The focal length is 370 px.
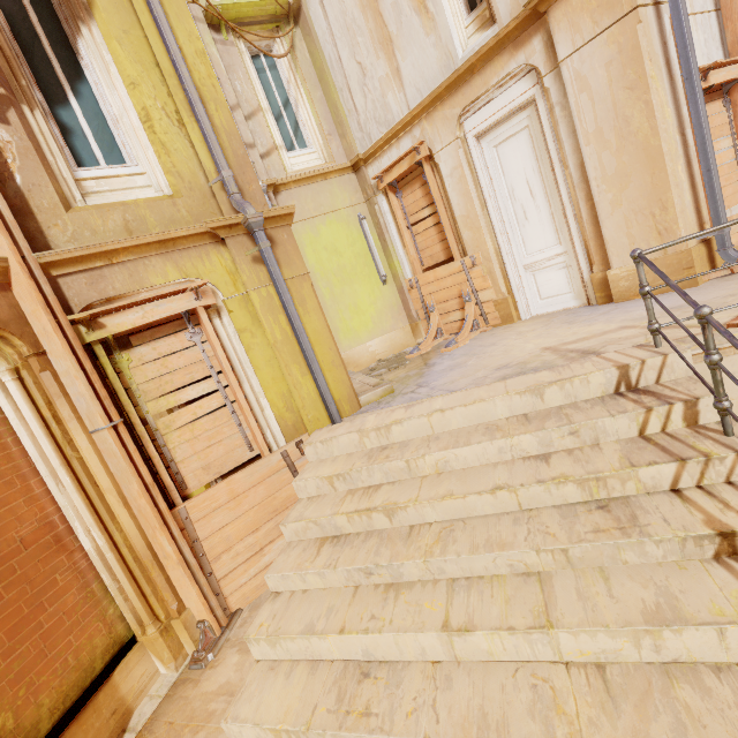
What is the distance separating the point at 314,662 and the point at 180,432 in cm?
298

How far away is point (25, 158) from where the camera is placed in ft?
13.0

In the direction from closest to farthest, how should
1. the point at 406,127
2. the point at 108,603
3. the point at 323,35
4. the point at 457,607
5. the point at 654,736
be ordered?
the point at 654,736 → the point at 457,607 → the point at 108,603 → the point at 406,127 → the point at 323,35

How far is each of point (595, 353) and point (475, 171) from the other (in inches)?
186

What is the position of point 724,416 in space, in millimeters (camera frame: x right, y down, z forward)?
(2619, 352, 2717)

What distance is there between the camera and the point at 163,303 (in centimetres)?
439

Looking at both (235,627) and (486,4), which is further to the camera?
(486,4)

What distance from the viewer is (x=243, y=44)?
843cm

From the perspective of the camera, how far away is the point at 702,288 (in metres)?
5.22

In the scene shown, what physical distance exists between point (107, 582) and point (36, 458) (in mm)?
1501

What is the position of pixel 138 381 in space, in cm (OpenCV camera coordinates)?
(-275, 14, 442)

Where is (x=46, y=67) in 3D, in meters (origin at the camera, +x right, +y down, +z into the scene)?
(-3.92, -3.67, 4.49)

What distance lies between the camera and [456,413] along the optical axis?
4.06 m

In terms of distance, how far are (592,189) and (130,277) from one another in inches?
266

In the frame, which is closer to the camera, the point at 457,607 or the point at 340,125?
the point at 457,607

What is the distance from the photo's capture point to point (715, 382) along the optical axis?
2678 millimetres

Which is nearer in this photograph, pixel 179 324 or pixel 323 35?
pixel 179 324

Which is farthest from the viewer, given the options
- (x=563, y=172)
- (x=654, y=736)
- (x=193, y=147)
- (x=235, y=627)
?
(x=563, y=172)

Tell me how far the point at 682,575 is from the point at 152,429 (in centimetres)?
508

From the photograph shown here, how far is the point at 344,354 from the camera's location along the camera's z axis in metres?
9.05

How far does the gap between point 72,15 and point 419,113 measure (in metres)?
5.51

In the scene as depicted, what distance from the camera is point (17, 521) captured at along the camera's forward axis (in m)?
3.48

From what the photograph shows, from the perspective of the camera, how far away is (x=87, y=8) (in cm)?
446
